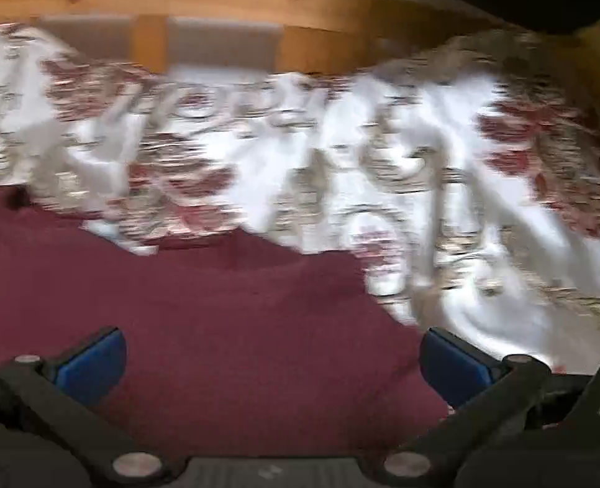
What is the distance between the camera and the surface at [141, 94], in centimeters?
47.1 centimeters or so.
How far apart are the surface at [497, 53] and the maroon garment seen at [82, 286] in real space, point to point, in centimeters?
I get 43.0 centimeters.
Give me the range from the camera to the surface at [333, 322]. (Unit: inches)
10.5 inches or so.
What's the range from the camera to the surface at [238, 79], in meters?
The camera is 0.565 meters from the surface at [238, 79].
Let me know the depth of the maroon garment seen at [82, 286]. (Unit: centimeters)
I'd estimate 27.0 centimeters.
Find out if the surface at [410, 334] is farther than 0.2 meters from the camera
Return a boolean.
true
